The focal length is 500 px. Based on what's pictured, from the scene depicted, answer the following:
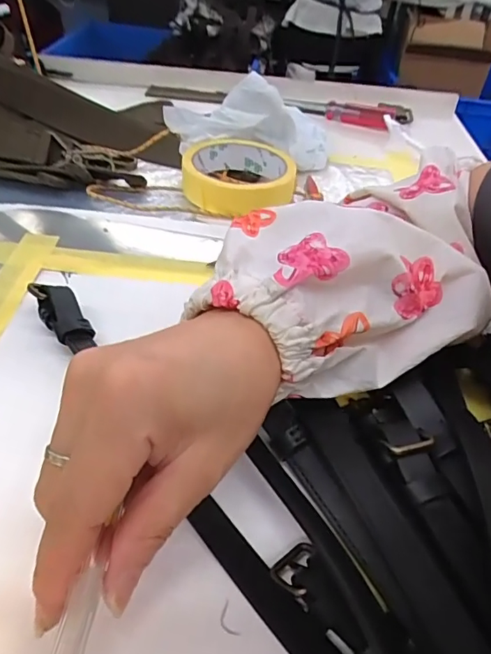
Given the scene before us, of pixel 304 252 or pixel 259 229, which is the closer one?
pixel 304 252

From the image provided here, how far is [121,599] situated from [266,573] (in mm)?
60

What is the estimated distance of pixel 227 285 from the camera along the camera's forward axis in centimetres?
19.9

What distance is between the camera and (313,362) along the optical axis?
0.658 ft

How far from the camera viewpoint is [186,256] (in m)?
0.376

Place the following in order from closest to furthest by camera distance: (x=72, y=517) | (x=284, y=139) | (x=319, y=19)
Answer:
(x=72, y=517) < (x=284, y=139) < (x=319, y=19)

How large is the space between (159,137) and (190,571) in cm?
36.9

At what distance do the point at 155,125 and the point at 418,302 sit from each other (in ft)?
1.249

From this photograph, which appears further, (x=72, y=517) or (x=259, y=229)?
(x=259, y=229)

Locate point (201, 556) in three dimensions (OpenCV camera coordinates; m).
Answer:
(-0.017, 0.090, 0.196)

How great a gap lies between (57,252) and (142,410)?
8.89 inches

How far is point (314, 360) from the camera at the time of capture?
0.657 feet

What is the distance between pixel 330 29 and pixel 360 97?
6.329 feet

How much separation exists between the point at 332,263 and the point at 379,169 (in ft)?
1.165

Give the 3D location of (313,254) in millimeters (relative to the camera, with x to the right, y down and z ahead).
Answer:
(28, -29, 202)

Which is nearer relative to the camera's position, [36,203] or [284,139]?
[36,203]

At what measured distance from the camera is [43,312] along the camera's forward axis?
0.901 ft

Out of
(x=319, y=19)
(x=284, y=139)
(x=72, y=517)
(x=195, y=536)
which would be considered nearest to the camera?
(x=72, y=517)

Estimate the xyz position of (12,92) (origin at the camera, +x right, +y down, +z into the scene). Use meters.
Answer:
(-0.212, -0.213, 0.452)

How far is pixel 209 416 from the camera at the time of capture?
0.165 m

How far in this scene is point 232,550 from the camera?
0.199 m

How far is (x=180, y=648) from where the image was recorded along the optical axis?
0.177 m

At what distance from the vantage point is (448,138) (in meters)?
0.637
